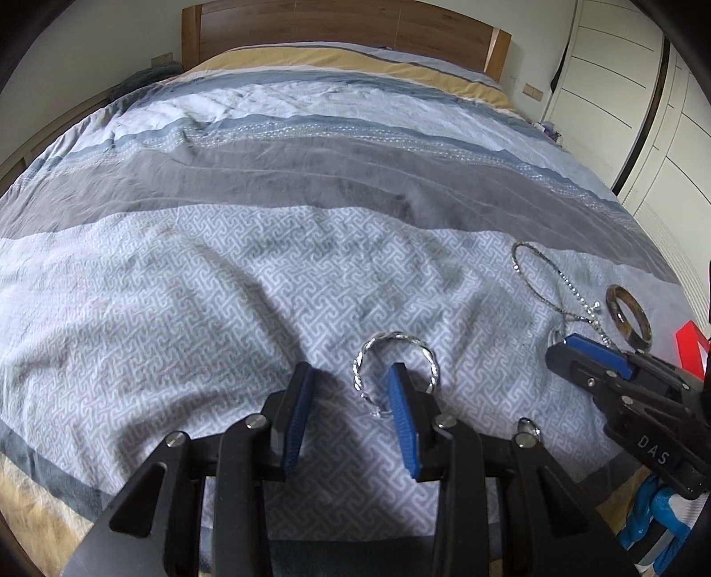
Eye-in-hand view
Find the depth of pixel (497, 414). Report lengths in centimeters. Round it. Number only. 10
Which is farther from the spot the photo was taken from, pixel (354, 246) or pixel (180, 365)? pixel (354, 246)
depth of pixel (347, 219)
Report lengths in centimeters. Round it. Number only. 16
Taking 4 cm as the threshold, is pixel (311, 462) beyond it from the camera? Yep.
